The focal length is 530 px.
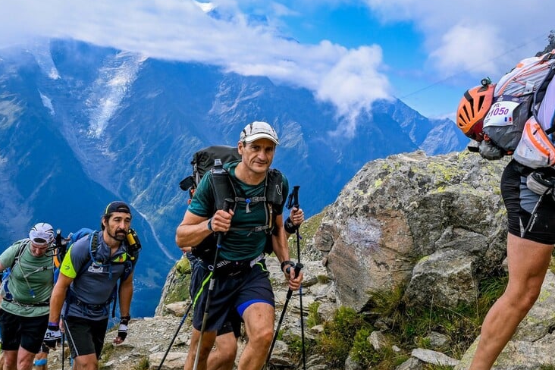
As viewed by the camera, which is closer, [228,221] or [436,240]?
[228,221]

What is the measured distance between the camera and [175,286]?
84.9ft

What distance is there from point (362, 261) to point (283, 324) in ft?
9.11

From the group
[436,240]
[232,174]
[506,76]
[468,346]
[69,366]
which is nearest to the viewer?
[506,76]

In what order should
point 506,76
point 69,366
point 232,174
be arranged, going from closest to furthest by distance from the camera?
point 506,76
point 232,174
point 69,366

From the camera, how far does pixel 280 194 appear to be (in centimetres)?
658

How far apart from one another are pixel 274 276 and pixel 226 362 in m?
10.2

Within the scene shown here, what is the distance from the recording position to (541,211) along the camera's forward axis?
447 centimetres

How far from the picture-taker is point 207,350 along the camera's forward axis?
6878mm

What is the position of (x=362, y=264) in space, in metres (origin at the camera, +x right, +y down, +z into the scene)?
(1.50, 1.41, 9.34)

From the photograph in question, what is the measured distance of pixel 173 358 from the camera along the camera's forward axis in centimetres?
1243

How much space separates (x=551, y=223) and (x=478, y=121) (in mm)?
1137

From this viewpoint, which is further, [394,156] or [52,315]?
[394,156]

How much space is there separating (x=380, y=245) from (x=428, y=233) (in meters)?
0.86

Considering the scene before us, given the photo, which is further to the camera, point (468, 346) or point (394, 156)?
point (394, 156)

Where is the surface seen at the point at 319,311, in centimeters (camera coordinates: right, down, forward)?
(87, 257, 1090)

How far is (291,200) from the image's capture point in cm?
727

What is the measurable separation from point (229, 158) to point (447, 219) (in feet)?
13.6

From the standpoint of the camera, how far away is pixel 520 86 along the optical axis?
15.5ft

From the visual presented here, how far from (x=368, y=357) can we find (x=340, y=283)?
1611 millimetres

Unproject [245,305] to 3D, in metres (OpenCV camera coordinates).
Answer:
(-0.38, 1.44, 6.38)

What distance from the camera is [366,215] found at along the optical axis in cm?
950

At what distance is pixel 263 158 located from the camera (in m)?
6.06
